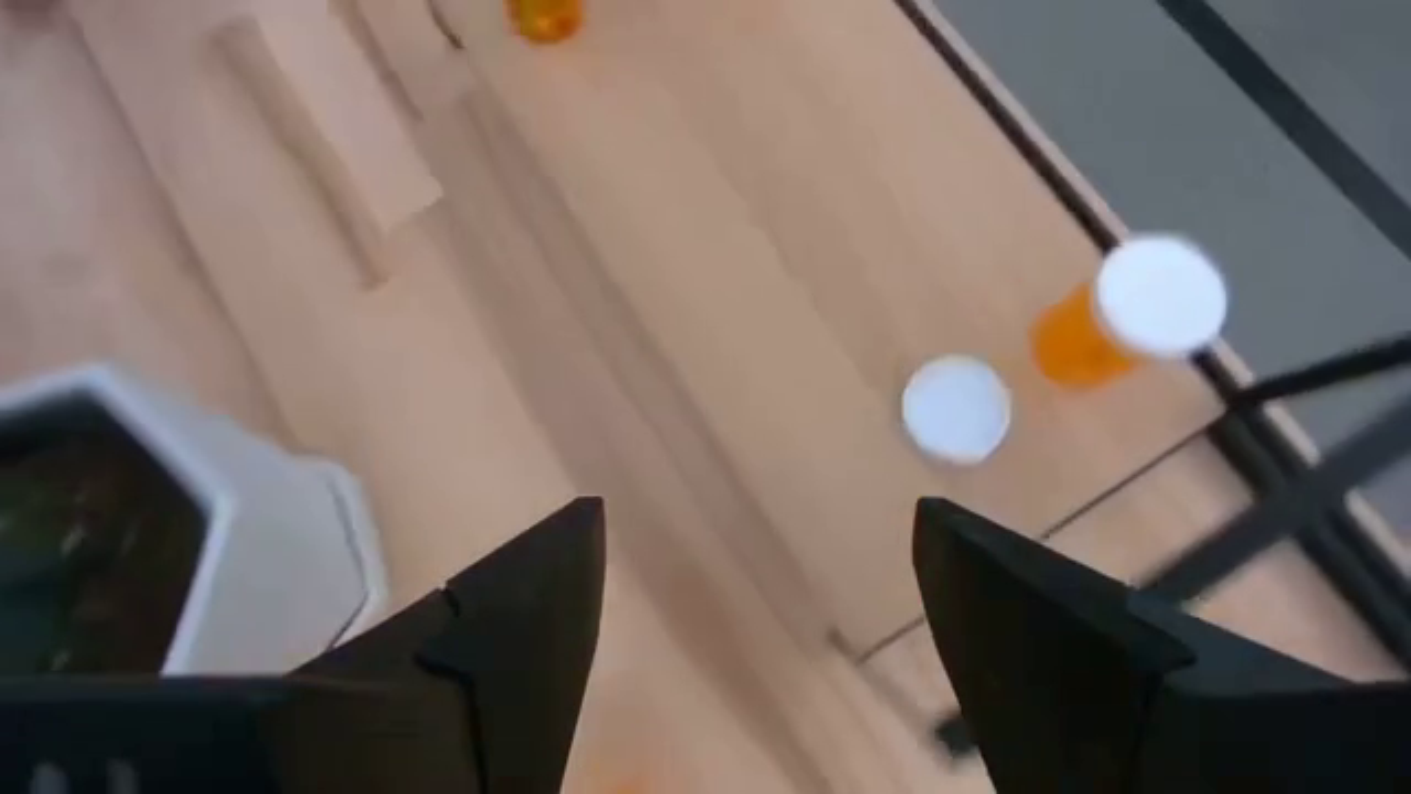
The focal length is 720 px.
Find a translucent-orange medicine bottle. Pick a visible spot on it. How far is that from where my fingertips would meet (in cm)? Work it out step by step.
Where the fingertips would meet: at (767, 524), depth ≈ 10.9 cm
Translucent-orange medicine bottle: at (1143, 312), depth ≈ 25.4 cm
Ahead = object depth - fingertip depth = 25.4 - 10.9 = 14.5 cm
Right of the fingertips ≈ 14.9 cm
Down from the fingertips ≈ -5.1 cm
Total distance = √(ahead² + right² + down²) = √(14.5² + 14.9² + (-5.1)²) = 21.4 cm
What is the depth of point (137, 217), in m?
0.403
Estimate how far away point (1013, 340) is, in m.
0.324
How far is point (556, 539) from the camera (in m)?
0.089
